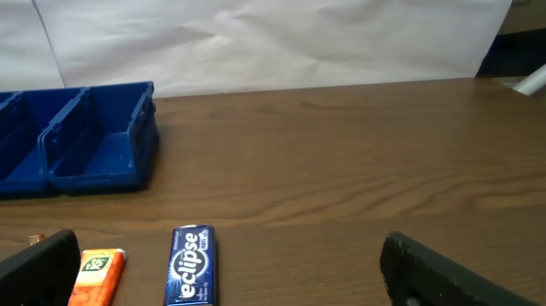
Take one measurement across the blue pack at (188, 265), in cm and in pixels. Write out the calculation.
Actual size ~ 3.9 cm
Endpoints: (168, 265), (216, 265)
Size in the image = 216 - 168 = 48 px
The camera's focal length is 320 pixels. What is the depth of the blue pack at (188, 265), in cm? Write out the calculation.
Distance from the camera = focal length * actual size / size in the image = 320 * 3.9 / 48 = 26.0 cm
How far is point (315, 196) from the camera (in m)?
0.362
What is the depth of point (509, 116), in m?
0.499
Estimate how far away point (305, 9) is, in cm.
54.9
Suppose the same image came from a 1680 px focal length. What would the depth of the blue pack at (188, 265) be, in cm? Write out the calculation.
Distance from the camera = focal length * actual size / size in the image = 1680 * 3.9 / 48 = 136.5 cm
